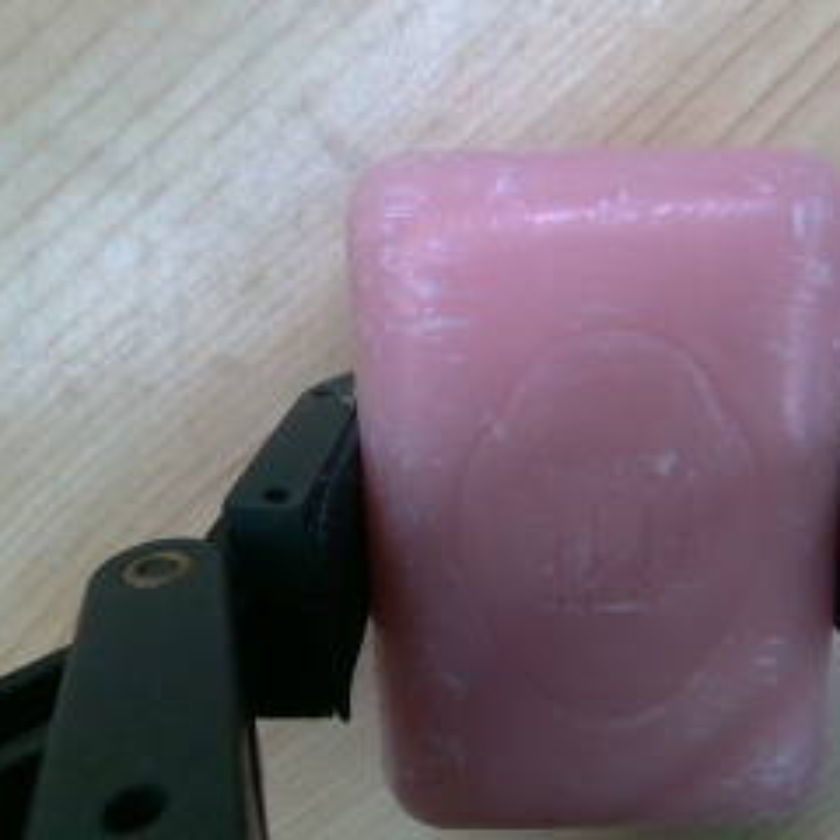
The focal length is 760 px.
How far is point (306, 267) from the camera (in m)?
0.106
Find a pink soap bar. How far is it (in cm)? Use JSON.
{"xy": [600, 292], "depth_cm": 7.2}
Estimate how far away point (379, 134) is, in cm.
10.3
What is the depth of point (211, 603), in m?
0.065
